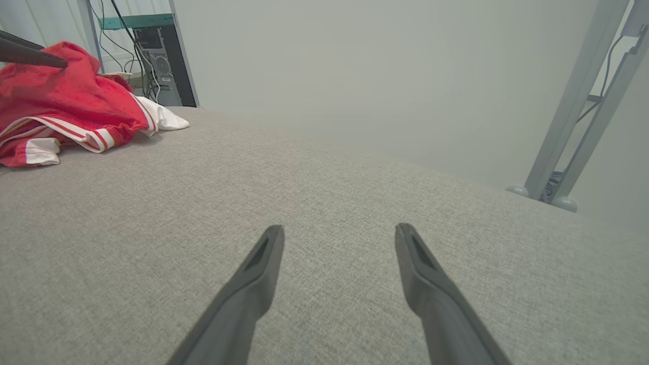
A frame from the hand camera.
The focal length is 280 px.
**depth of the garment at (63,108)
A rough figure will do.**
approximately 12 in

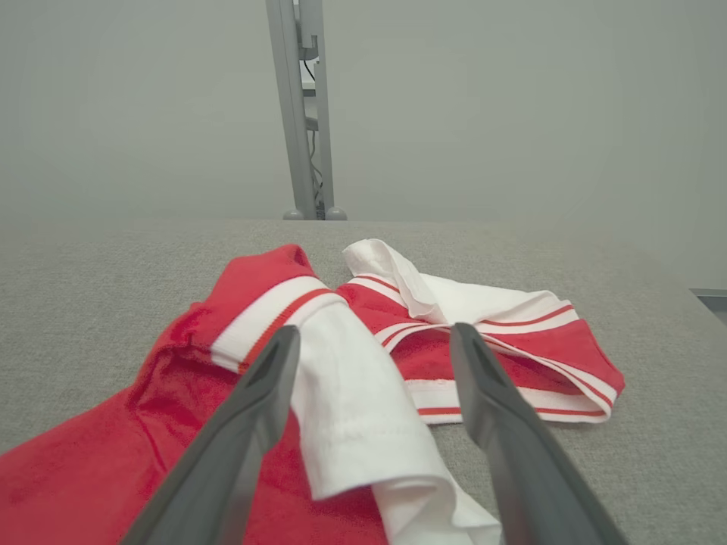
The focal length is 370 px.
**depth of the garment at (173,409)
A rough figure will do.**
approximately 7 in

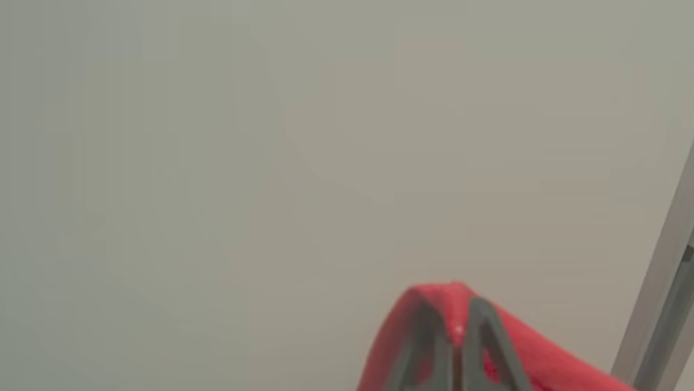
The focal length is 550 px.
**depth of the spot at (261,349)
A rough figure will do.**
approximately 14 in

